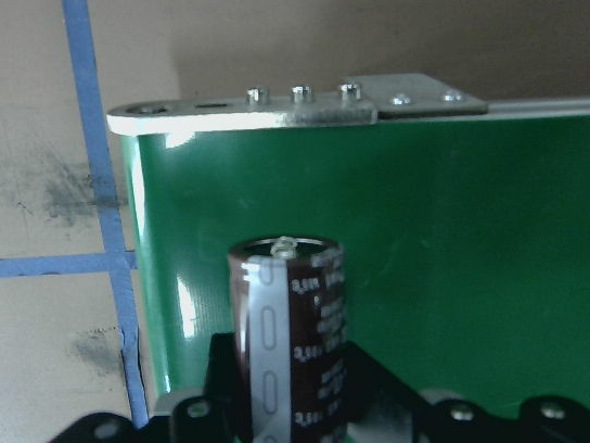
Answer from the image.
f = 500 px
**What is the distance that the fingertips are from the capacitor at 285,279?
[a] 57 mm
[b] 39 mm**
a

